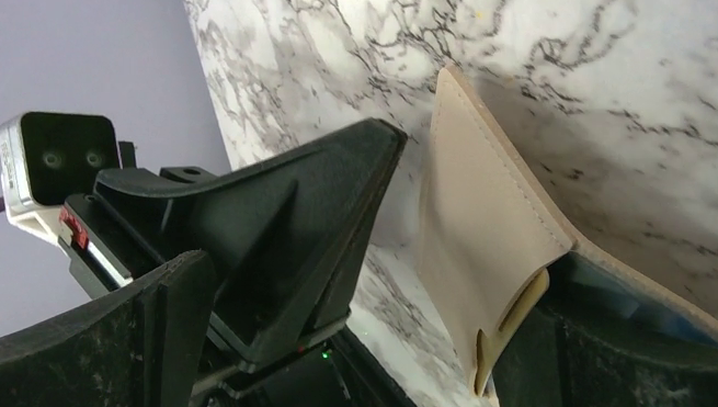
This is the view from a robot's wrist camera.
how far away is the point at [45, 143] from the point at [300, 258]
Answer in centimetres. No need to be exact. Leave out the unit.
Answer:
13
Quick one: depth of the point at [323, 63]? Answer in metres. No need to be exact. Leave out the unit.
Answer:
0.21
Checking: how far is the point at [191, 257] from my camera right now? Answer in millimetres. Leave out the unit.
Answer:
136
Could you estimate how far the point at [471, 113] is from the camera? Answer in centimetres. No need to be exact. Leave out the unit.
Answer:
12
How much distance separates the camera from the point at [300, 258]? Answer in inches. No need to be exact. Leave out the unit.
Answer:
6
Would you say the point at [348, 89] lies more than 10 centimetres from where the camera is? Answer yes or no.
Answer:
Yes.
